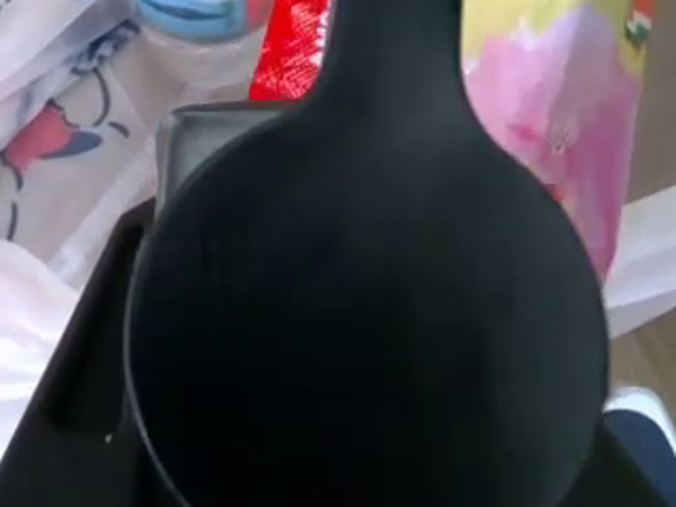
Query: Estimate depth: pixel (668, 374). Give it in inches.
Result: 10.3 in.
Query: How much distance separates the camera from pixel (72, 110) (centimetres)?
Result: 24.9 cm.
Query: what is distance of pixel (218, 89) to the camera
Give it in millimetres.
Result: 253 mm.
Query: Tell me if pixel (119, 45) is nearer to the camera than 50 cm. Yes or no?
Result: Yes.
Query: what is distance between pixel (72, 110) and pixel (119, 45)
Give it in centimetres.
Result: 3.1 cm.
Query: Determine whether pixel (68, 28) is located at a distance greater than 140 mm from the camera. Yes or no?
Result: Yes.
